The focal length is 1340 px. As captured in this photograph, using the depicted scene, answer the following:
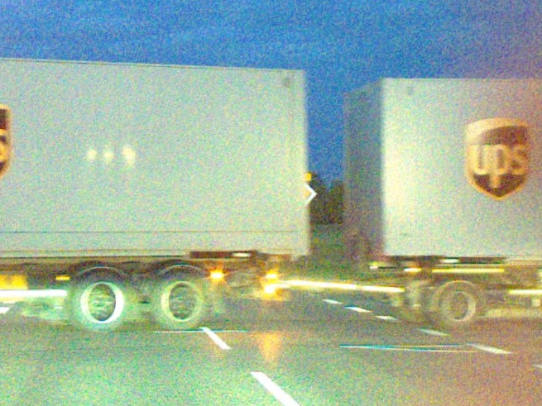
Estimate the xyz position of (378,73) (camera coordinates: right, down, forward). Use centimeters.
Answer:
(172, -201, 2205)

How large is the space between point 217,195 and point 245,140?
0.97 metres

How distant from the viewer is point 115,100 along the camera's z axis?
2039 centimetres

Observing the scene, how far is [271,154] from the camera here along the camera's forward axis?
846 inches

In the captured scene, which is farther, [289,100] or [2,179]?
[289,100]

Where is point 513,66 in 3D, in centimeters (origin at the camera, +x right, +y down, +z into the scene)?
(398, -215, 2272)

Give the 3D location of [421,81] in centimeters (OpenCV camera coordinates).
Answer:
(243, -188, 2223)

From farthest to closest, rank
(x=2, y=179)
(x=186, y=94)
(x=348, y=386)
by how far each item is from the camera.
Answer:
(x=186, y=94)
(x=2, y=179)
(x=348, y=386)

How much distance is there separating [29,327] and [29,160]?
2.83 metres

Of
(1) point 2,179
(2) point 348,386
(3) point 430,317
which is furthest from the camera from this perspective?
(3) point 430,317

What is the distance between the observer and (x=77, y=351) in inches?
666

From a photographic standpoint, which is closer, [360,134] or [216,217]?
[216,217]

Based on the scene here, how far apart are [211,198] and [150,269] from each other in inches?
56.5

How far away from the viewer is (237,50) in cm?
2114

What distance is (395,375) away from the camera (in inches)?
578

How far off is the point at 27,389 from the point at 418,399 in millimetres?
3702

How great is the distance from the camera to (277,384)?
43.9 feet

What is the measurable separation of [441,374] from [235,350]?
334cm

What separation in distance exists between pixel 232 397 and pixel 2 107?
346 inches

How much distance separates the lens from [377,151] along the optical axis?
2357 centimetres

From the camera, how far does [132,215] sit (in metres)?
20.5

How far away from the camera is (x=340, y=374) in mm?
14748
